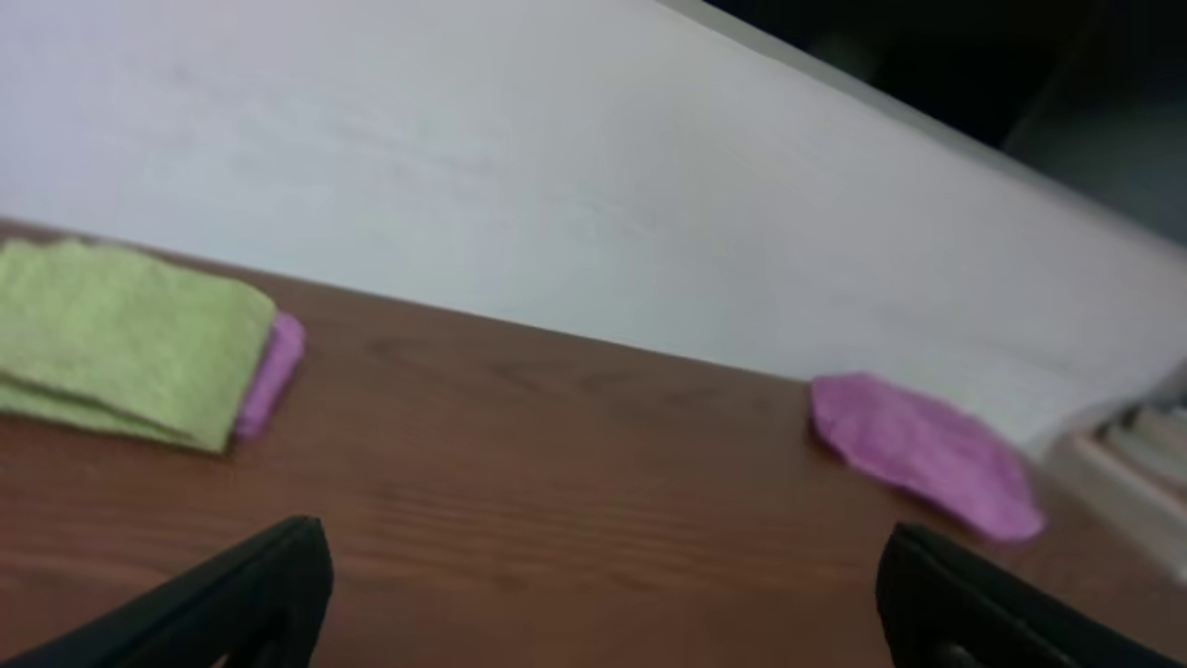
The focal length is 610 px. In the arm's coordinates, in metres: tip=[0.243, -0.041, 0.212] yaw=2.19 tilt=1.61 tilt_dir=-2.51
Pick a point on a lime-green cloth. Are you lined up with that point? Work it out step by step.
Lime-green cloth: pixel (134, 334)
Going straight down, the gripper lands: below the image
Offset right in the image ≈ -0.221 m
Offset up in the image ≈ 0.237 m
Image right, in the arm's axes = (cos(yaw), sin(yaw)) = (cos(2.19), sin(2.19)) = (-0.580, 0.814)
Image up, in the arm's axes = (-sin(yaw), cos(yaw)) = (-0.814, -0.580)
Move = offset right × image right + offset up × image up = -0.221 × (-0.580, 0.814) + 0.237 × (-0.814, -0.580) = (-0.065, -0.317) m
New position = tip + move = (0.243, -0.041) + (-0.065, -0.317) = (0.178, -0.358) m
Distance to move = √((-0.065)² + (-0.317)²) = 0.324 m
Lined up (within 0.02 m)? 0.324 ≥ 0.02, so no
